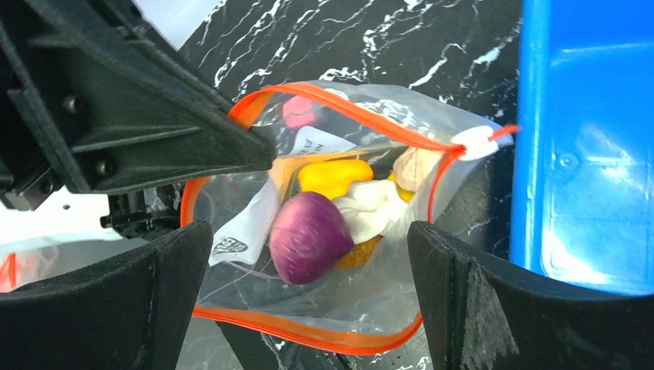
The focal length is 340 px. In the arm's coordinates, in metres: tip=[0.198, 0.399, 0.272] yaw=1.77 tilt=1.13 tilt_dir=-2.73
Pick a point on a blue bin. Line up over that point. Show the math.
Blue bin: at (582, 231)
Going straight down, the gripper lands at: (403, 245)
Offset right in the image ≈ 0.171 m
Offset up in the image ≈ 0.009 m
Image right, in the arm's axes = (cos(yaw), sin(yaw)) = (cos(1.77), sin(1.77)) = (-0.198, 0.980)
Image up, in the arm's axes = (-sin(yaw), cos(yaw)) = (-0.980, -0.198)
Move = offset right × image right + offset up × image up = 0.171 × (-0.198, 0.980) + 0.009 × (-0.980, -0.198) = (-0.043, 0.166) m
Target = tip + move = (0.198, 0.399) + (-0.043, 0.166) = (0.155, 0.565) m
Distance to move = √((-0.043)² + 0.166²) = 0.171 m
Lined up before moving (within 0.02 m)? 0.171 ≥ 0.02, so no
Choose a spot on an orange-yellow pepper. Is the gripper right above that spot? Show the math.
Orange-yellow pepper: at (325, 177)
Going straight down, the gripper lands at: (403, 245)
Offset right in the image ≈ -0.061 m
Offset up in the image ≈ 0.066 m
Image right, in the arm's axes = (cos(yaw), sin(yaw)) = (cos(1.77), sin(1.77)) = (-0.198, 0.980)
Image up, in the arm's axes = (-sin(yaw), cos(yaw)) = (-0.980, -0.198)
Move = offset right × image right + offset up × image up = -0.061 × (-0.198, 0.980) + 0.066 × (-0.980, -0.198) = (-0.053, -0.073) m
Target = tip + move = (0.198, 0.399) + (-0.053, -0.073) = (0.145, 0.326) m
Distance to move = √((-0.053)² + (-0.073)²) = 0.090 m
Lined up (within 0.02 m)? 0.090 ≥ 0.02, so no
